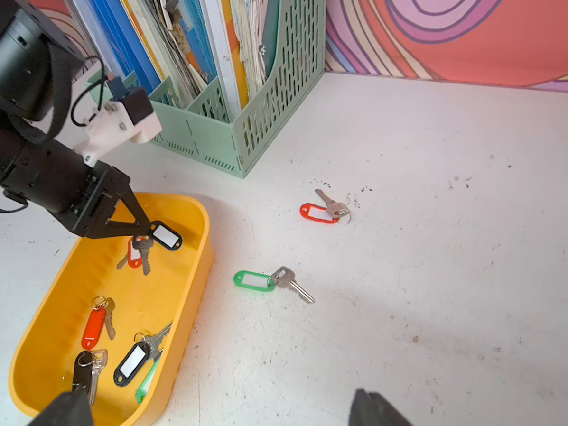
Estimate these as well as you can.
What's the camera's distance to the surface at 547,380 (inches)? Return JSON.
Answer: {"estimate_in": 12.1}
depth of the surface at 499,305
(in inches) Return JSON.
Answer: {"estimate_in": 13.6}
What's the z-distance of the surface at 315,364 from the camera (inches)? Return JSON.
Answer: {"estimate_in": 12.5}
